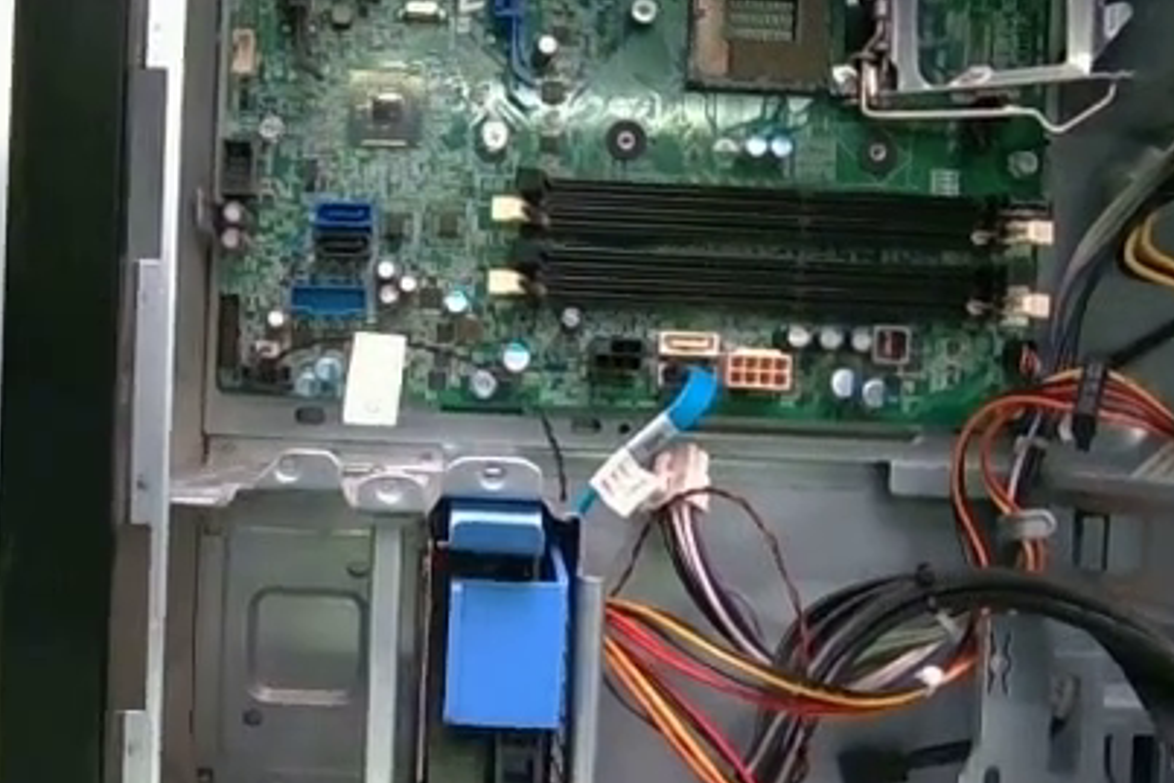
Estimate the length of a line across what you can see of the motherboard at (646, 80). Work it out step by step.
Physical size ≈ 23.8 cm
Edges: (222, 80), (1056, 80)
Size in the image = 1056 − 222 = 834 px
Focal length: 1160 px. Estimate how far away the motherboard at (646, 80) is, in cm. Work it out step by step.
Distance = focal length × physical size ÷ size in the image = 1160 × 23.8 ÷ 834 = 33.1 cm
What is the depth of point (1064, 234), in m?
0.351
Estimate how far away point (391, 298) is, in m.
0.334
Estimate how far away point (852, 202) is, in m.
0.338
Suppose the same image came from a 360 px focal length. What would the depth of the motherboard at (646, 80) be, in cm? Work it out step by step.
Distance = focal length × physical size ÷ size in the image = 360 × 23.8 ÷ 834 = 10.3 cm
